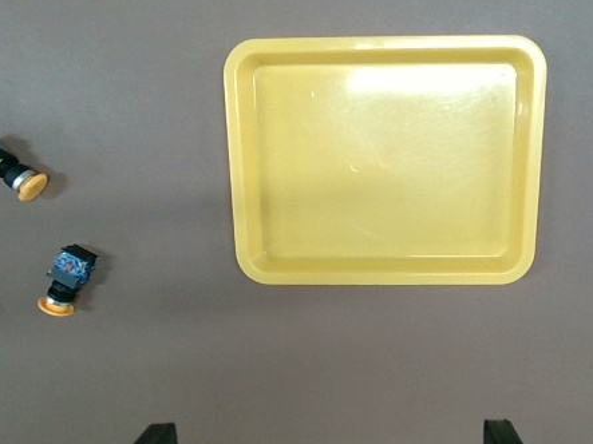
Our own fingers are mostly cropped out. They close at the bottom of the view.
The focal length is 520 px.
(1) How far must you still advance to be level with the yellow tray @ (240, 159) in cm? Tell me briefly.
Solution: Looks like 41.2cm.
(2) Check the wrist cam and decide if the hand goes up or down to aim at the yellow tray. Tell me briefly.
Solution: Up in the wrist-cam view.
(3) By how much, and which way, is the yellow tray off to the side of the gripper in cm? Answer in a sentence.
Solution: I'd say 12.1cm left.
